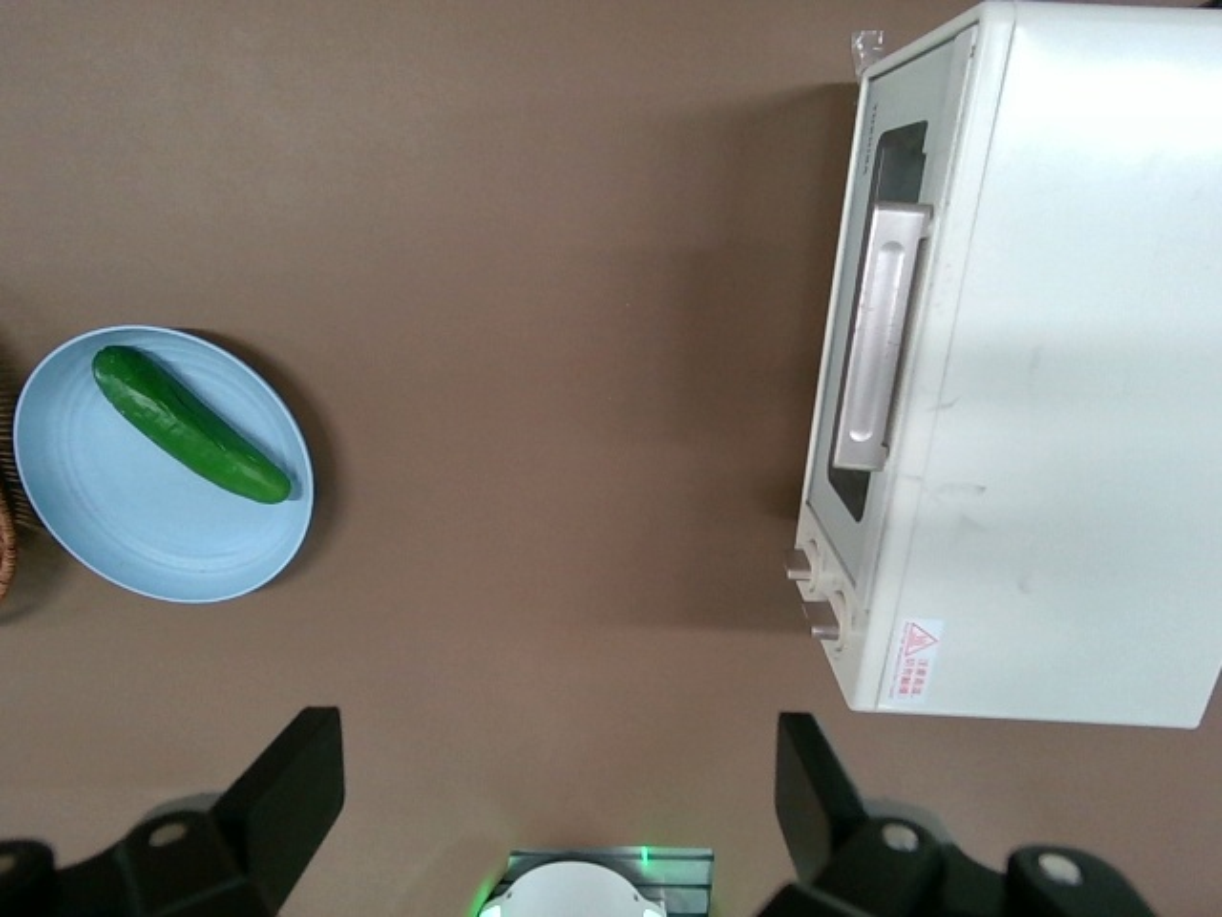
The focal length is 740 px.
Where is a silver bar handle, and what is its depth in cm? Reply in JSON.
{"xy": [898, 224], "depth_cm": 34.6}
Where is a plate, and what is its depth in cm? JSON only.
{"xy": [128, 511], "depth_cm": 59.3}
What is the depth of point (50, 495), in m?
0.574
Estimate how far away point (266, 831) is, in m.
0.109
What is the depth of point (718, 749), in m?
0.682
